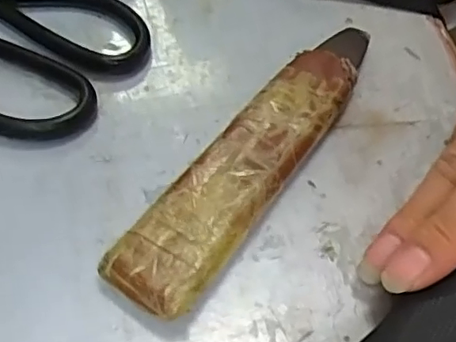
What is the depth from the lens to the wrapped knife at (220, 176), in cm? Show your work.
Edge pixels: (367, 33), (130, 299)
Actual size across the line of sight ≈ 16.5 cm
Size in pixels = √((367 - 130)² + (299 - 33)²) = 356 px
Focal length ≈ 580 px
Depth = focal length × actual size / size in pixels = 580 × 16.5 / 356 = 26.9 cm
